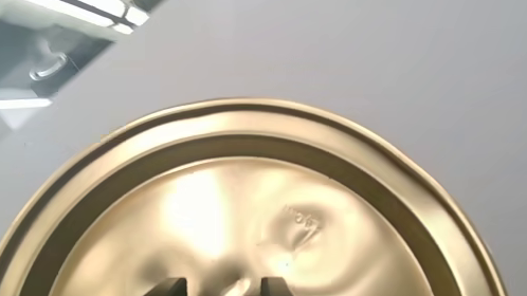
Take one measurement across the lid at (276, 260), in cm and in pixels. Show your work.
Real span ~ 15.5 cm
Edge pixels: (11, 228), (503, 289)
Span in the image = sqrt((503 - 11)**2 + (289 - 228)**2) = 496 px
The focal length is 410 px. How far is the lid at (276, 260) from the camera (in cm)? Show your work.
Depth = focal length * real span / span in the image = 410 * 15.5 / 496 = 12.8 cm
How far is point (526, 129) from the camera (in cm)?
25.4
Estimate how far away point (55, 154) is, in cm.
29.9
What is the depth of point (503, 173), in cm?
25.5
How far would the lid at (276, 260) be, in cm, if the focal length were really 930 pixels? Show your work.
Depth = focal length * real span / span in the image = 930 * 15.5 / 496 = 29.1 cm
